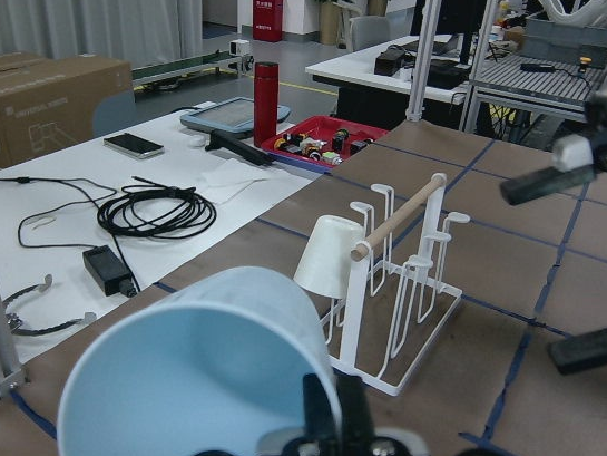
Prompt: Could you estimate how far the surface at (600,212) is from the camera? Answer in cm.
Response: Its depth is about 101.7 centimetres.

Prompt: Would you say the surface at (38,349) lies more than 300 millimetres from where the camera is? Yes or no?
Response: yes

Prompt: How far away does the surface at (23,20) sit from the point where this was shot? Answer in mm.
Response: Maybe 3269 millimetres.

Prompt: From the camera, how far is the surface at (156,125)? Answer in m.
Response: The surface at (156,125) sits about 1.505 metres away.

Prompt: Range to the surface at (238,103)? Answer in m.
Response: The camera is 1.607 metres from the surface at (238,103).

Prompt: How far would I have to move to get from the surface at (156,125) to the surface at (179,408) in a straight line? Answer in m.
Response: Estimated: 1.415 metres.

